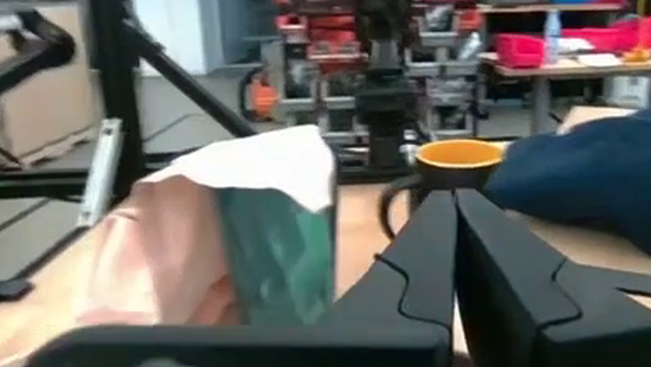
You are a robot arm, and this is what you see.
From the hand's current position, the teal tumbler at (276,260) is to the left.
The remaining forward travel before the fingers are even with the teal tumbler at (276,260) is 20 centimetres.
